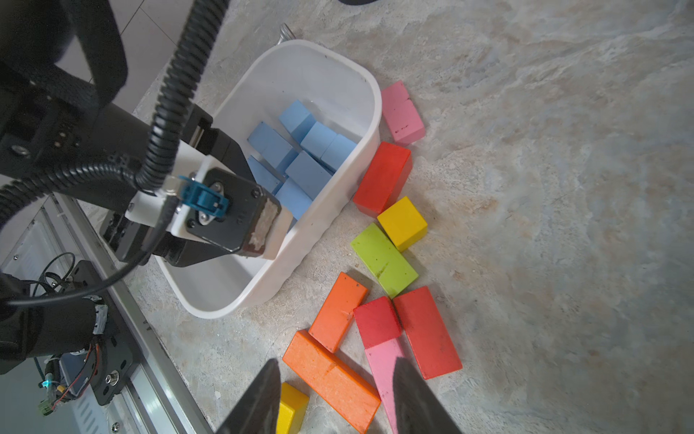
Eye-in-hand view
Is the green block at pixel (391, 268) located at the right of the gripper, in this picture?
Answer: yes
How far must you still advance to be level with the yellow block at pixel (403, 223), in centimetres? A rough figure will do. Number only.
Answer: 12
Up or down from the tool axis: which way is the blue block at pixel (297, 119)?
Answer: up
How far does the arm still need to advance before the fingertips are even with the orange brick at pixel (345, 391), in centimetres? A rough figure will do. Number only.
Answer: 6
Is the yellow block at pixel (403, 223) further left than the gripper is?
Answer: no
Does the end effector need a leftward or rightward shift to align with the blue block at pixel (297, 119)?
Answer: left
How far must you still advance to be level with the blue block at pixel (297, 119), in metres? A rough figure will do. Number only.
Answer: 0.22
